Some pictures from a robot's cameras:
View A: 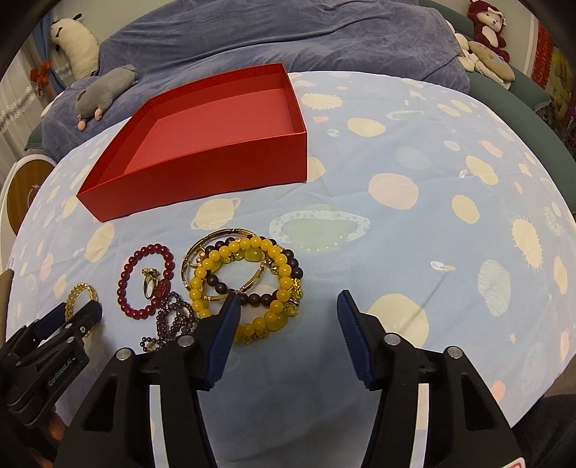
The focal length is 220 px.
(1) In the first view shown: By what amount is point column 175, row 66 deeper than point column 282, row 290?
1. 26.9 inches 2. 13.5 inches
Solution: 1
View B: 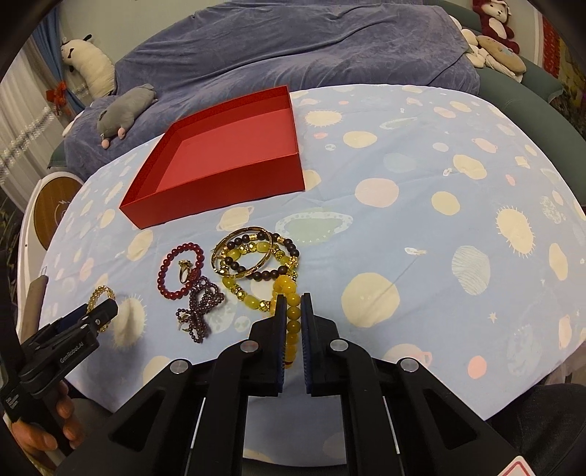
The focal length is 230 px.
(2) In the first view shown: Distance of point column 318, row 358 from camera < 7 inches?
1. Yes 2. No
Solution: 1
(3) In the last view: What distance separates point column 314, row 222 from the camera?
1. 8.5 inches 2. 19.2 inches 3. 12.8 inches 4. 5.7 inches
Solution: 1
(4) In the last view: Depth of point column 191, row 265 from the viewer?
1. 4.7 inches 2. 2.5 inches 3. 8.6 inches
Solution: 3
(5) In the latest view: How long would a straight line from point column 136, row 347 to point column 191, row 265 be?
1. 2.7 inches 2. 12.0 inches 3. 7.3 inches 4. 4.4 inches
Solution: 4
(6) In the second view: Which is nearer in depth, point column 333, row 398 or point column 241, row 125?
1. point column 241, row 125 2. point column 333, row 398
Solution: 2
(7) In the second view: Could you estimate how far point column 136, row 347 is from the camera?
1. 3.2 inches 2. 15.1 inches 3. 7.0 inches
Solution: 3
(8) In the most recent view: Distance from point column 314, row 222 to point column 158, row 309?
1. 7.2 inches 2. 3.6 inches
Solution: 1
